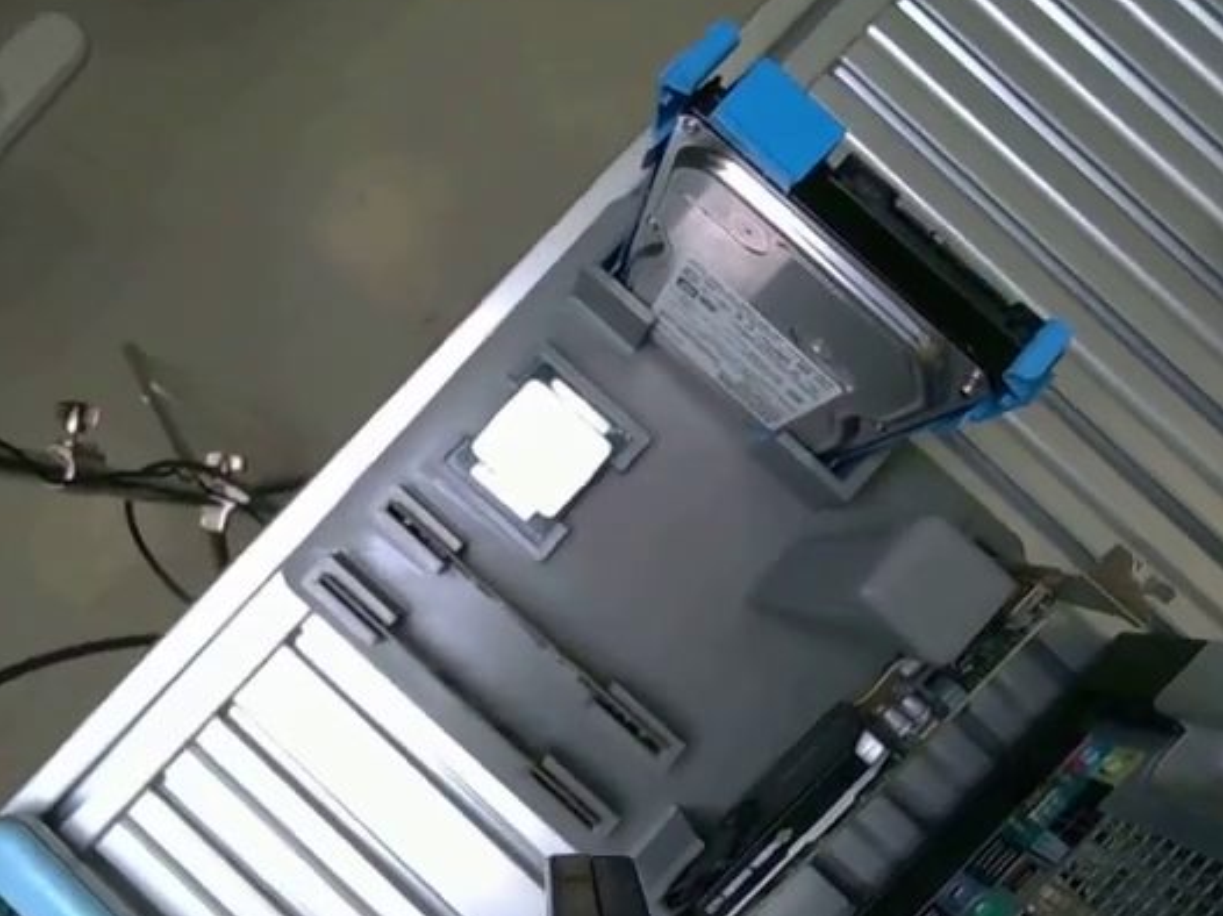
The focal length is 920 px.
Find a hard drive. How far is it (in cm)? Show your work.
Pixel: (768, 303)
Edges: (654, 186), (954, 414)
Size in pixels = sqrt((954 - 654)^2 + (414 - 186)^2) = 377 px
Real size ≈ 10.2 cm
Distance = focal length * real size / size in pixels = 920 * 10.2 / 377 = 24.9 cm
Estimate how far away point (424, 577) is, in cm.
35.7
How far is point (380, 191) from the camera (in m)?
1.229
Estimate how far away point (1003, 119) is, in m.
0.372
